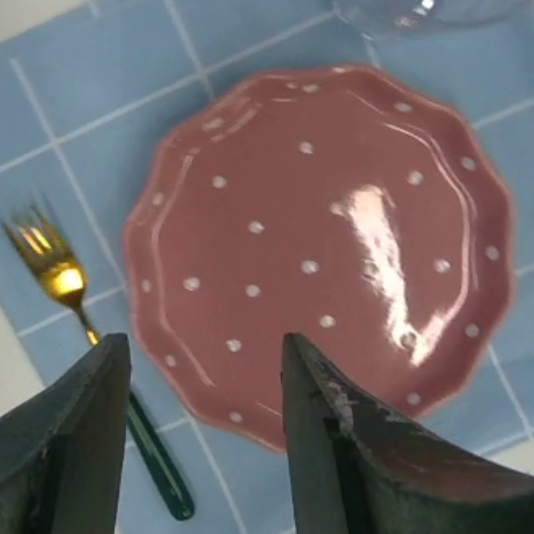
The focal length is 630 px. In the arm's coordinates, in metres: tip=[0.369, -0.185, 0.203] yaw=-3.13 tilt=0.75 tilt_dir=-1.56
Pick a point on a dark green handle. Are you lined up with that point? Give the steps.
Dark green handle: pixel (168, 481)
Going straight down, the gripper lands at: (204, 254)
Gap right in the image ≈ -0.020 m
Gap up in the image ≈ -0.127 m
Image right, in the arm's axes = (cos(yaw), sin(yaw)) = (cos(-3.13), sin(-3.13)) = (-1.000, -0.012)
Image up, in the arm's axes = (-sin(yaw), cos(yaw)) = (0.012, -1.000)
Move = gap right · image right + gap up · image up = -0.020 · (-1.000, -0.012) + (-0.127) · (0.012, -1.000) = (0.018, 0.127) m
New position = tip + move = (0.369, -0.185) + (0.018, 0.127) = (0.387, -0.058) m
Distance to move = √(0.018² + 0.127²) = 0.128 m
Lined up (within 0.02 m)? 0.128 ≥ 0.02, so no
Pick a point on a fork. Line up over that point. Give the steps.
Fork: pixel (39, 246)
Going straight down, the gripper lands at: (204, 254)
Gap right in the image ≈ -0.086 m
Gap up in the image ≈ 0.004 m
Image right, in the arm's axes = (cos(yaw), sin(yaw)) = (cos(-3.13), sin(-3.13)) = (-1.000, -0.012)
Image up, in the arm's axes = (-sin(yaw), cos(yaw)) = (0.012, -1.000)
Move = gap right · image right + gap up · image up = -0.086 · (-1.000, -0.012) + 0.004 · (0.012, -1.000) = (0.086, -0.003) m
New position = tip + move = (0.369, -0.185) + (0.086, -0.003) = (0.455, -0.188) m
Distance to move = √(0.086² + (-0.003)²) = 0.086 m
Lined up before the move (within 0.02 m)? 0.086 ≥ 0.02, so no
